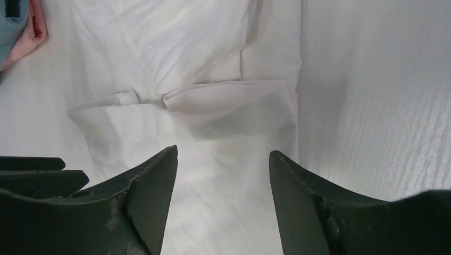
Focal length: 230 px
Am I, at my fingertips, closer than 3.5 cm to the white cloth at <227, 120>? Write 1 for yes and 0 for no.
0

